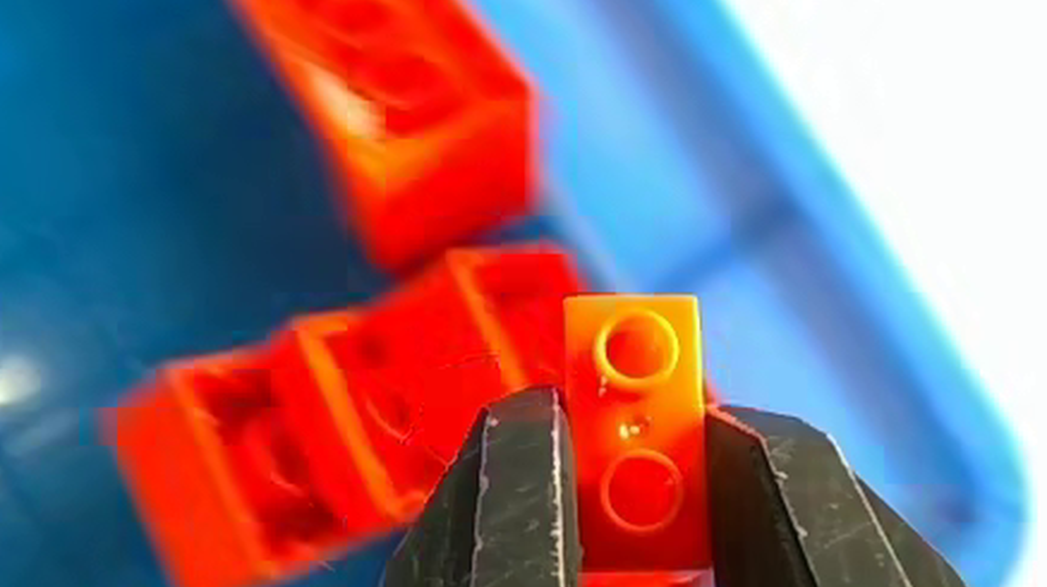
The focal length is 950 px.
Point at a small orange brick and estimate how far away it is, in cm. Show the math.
Location: (638, 432)
Opposite edges: (634, 295), (638, 568)
Apparent span = sqrt((638 - 634)^2 + (568 - 295)^2) = 273 px
Real span: about 3.1 cm
Depth = focal length * real span / apparent span = 950 * 3.1 / 273 = 10.8 cm
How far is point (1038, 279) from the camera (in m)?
0.188
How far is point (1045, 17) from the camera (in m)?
0.202
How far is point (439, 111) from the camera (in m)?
0.143
